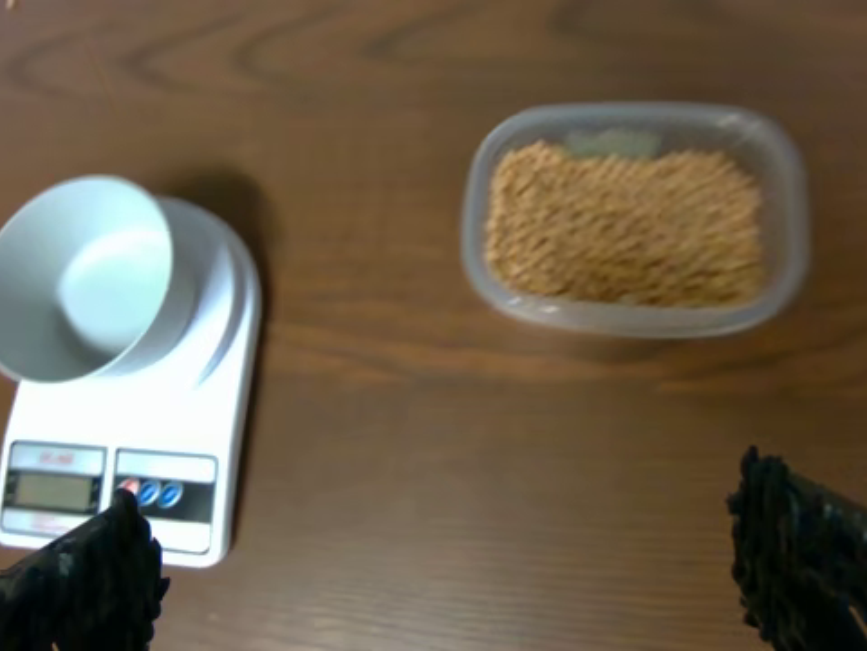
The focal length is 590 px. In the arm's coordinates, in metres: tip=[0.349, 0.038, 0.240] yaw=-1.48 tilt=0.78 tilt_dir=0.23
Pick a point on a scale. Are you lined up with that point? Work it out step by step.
Scale: pixel (138, 433)
Going straight down, the gripper lands at: (485, 536)
Gap right in the image ≈ -0.204 m
Gap up in the image ≈ 0.055 m
Image right, in the arm's axes = (cos(yaw), sin(yaw)) = (cos(-1.48), sin(-1.48)) = (0.091, -0.996)
Image up, in the arm's axes = (-sin(yaw), cos(yaw)) = (0.996, 0.091)
Move = gap right * image right + gap up * image up = -0.204 * (0.091, -0.996) + 0.055 * (0.996, 0.091) = (0.036, 0.208) m
New position = tip + move = (0.349, 0.038) + (0.036, 0.208) = (0.385, 0.246) m
Distance to move = sqrt(0.036^2 + 0.208^2) = 0.211 m
Lined up (within 0.02 m)? 0.211 >= 0.02, so no
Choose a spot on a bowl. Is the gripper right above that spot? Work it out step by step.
Bowl: pixel (669, 127)
Going straight down, the gripper lands at: (485, 536)
Gap right in the image ≈ 0.104 m
Gap up in the image ≈ 0.202 m
Image right, in the arm's axes = (cos(yaw), sin(yaw)) = (cos(-1.48), sin(-1.48)) = (0.091, -0.996)
Image up, in the arm's axes = (-sin(yaw), cos(yaw)) = (0.996, 0.091)
Move = gap right * image right + gap up * image up = 0.104 * (0.091, -0.996) + 0.202 * (0.996, 0.091) = (0.211, -0.085) m
New position = tip + move = (0.349, 0.038) + (0.211, -0.085) = (0.560, -0.047) m
Distance to move = sqrt(0.211^2 + (-0.085)^2) = 0.227 m
Lined up (within 0.02 m)? 0.227 >= 0.02, so no
